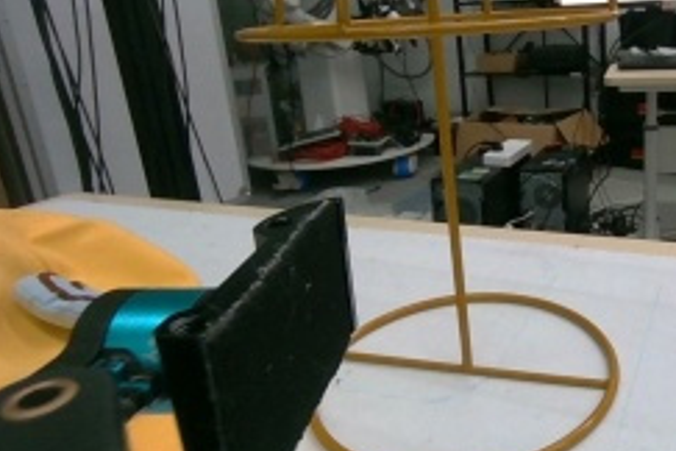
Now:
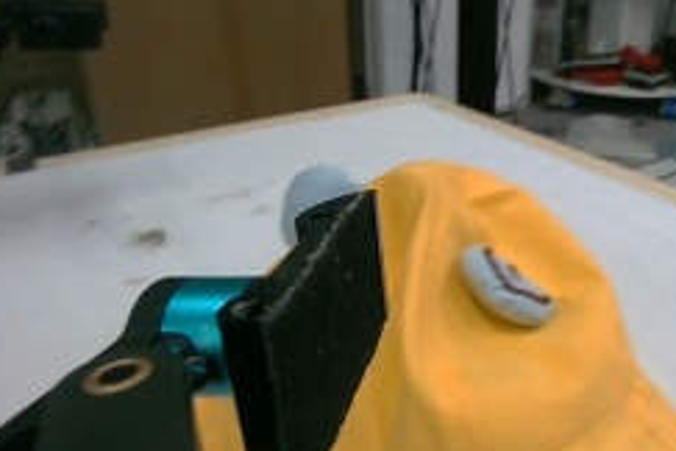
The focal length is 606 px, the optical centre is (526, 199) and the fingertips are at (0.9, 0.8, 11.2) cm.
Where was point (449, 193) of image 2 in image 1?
out of view
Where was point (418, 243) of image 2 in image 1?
out of view
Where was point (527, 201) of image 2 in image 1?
[108, 230]
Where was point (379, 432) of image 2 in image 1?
out of view
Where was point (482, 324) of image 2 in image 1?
[42, 337]
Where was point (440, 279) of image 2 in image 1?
out of view
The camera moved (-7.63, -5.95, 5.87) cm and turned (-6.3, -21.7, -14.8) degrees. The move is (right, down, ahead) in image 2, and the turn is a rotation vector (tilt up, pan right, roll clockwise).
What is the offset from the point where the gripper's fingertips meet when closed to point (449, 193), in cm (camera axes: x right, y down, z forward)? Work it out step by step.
In image 1: out of view, so can't triangulate
Estimated depth ~ 25.4 cm
Right of the camera = (x - centre x) * depth / focal length = (449 - 526) * 25.4 / 606 = -3.2 cm
Down from the camera = (y - centre y) * depth / focal length = (193 - 199) * 25.4 / 606 = -0.3 cm
Offset = (right, down, depth) - fingertips = (-3.2, -0.3, 25.4) - (0.9, 0.8, 11.2) = (-4.1, -1.1, 14.2) cm
Would the fingertips close on that exact spot? no
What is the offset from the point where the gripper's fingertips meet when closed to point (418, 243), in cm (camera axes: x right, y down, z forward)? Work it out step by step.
In image 1: out of view, so can't triangulate
Estimated depth ~ 23.2 cm
Right of the camera = (x - centre x) * depth / focal length = (418 - 526) * 23.2 / 606 = -4.1 cm
Down from the camera = (y - centre y) * depth / focal length = (243 - 199) * 23.2 / 606 = 1.7 cm
Offset = (right, down, depth) - fingertips = (-4.1, 1.7, 23.2) - (0.9, 0.8, 11.2) = (-5.0, 0.9, 12.0) cm
Would the fingertips close on that exact spot? no
